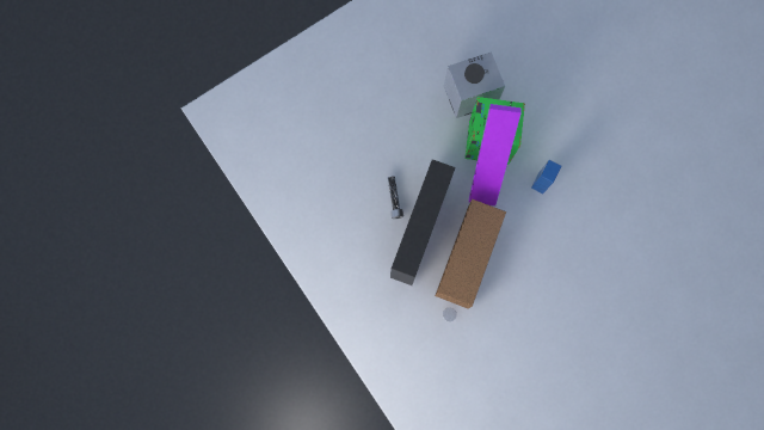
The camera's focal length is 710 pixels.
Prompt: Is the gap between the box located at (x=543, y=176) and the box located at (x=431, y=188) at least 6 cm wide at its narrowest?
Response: Yes.

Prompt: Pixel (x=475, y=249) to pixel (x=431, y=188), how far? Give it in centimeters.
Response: 11 cm.

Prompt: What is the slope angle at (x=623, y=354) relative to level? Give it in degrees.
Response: 0 deg.

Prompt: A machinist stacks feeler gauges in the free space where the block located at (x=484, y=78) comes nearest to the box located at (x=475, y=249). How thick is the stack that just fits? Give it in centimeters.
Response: 14 cm.

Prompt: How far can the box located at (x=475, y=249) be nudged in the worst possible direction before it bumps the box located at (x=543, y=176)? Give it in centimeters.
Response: 7 cm.

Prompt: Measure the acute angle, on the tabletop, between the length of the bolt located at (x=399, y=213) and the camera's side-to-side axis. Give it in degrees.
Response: 81 deg.

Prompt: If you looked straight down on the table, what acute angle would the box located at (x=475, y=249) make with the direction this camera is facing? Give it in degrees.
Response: 22 deg.

